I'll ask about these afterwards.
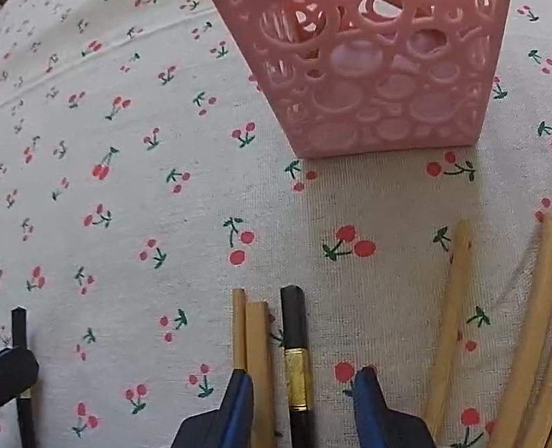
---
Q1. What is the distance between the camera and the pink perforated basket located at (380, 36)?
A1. 9.5 cm

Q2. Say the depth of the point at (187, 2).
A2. 22.5 cm

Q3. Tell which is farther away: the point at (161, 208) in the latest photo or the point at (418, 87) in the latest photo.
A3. the point at (161, 208) in the latest photo

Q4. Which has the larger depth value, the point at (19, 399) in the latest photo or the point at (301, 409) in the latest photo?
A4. the point at (19, 399) in the latest photo

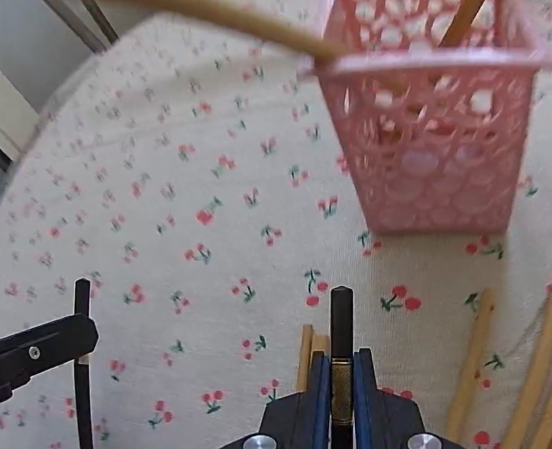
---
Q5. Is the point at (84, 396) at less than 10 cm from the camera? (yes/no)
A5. no

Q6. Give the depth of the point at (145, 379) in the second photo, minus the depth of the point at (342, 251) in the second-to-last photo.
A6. 6.3 cm

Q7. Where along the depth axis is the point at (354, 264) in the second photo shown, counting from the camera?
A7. 19.7 cm

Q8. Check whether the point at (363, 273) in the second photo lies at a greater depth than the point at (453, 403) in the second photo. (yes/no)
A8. yes

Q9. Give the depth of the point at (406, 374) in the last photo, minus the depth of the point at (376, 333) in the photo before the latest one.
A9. 3.0 cm

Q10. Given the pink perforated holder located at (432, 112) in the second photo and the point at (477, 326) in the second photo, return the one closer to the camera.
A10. the pink perforated holder located at (432, 112) in the second photo

